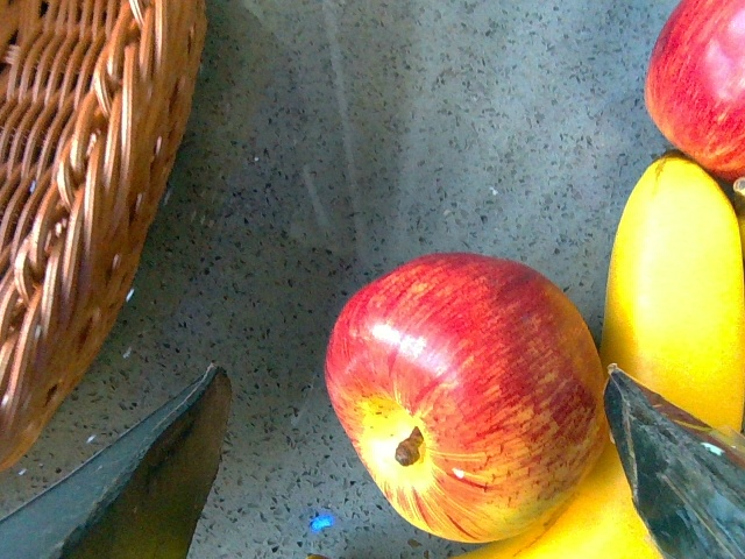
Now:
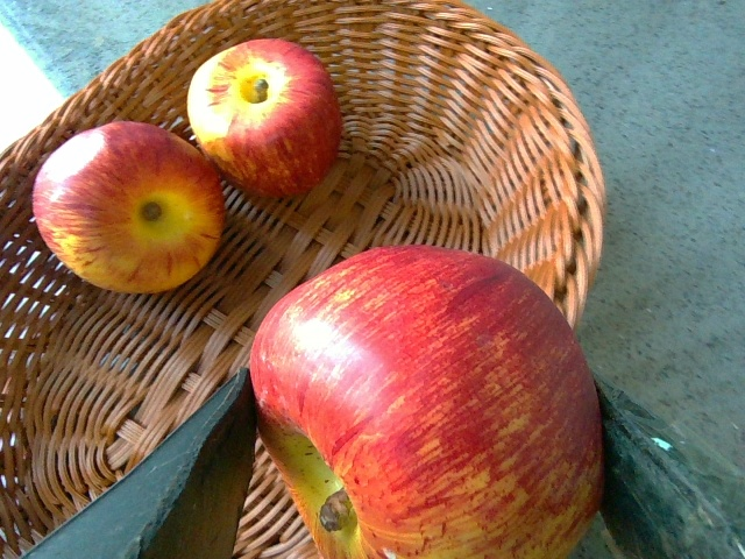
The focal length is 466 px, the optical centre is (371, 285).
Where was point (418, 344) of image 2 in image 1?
moved
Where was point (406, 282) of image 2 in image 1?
moved
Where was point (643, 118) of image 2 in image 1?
out of view
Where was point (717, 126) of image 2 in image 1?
out of view
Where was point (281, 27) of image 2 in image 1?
out of view
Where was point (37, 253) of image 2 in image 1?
out of view
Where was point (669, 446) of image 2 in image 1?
on the gripper
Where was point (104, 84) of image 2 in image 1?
out of view
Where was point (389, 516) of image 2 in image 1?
moved
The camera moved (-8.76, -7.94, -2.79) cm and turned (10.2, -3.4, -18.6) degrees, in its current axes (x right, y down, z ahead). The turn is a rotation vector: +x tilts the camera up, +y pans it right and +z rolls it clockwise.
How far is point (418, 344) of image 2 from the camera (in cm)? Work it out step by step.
Match in image 1: it moved, so can't triangulate
Estimated depth ≈ 7.2 cm
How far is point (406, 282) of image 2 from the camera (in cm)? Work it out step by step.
Match in image 1: it moved, so can't triangulate
Estimated depth ≈ 8.0 cm
